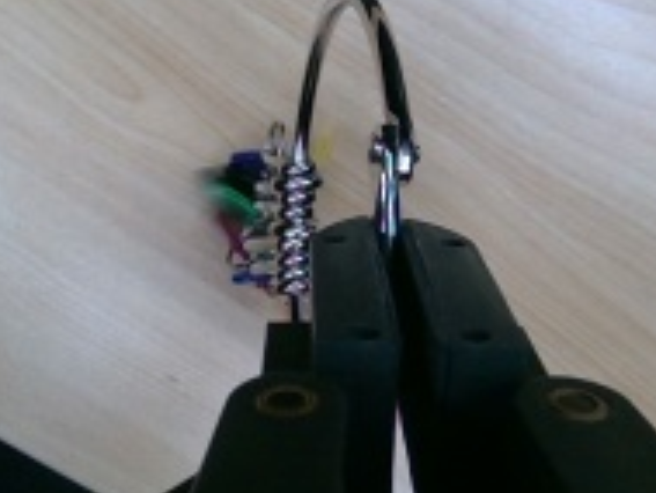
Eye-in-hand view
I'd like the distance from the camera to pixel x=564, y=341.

around 11.6 in

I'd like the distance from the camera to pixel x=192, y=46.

around 10.5 in

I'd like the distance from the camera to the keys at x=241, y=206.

around 10.6 in

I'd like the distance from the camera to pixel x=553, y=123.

around 11.1 in

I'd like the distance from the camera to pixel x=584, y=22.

around 11.0 in

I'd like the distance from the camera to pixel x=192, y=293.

around 10.9 in

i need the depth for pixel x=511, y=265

around 11.3 in

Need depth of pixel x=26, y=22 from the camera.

around 10.2 in

